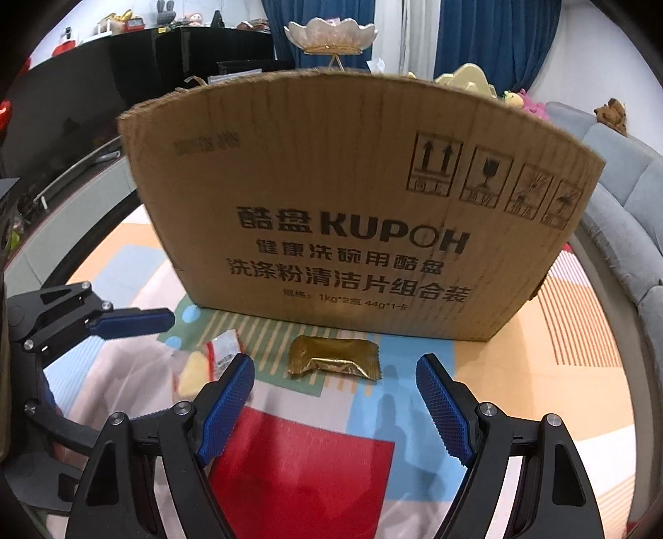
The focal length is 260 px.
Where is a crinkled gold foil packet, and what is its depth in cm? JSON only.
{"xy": [333, 357], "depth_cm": 14.8}
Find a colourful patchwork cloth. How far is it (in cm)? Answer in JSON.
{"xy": [517, 373], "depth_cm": 14.7}
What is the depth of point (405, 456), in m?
0.12
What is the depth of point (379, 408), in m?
0.14
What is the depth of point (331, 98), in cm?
6.6
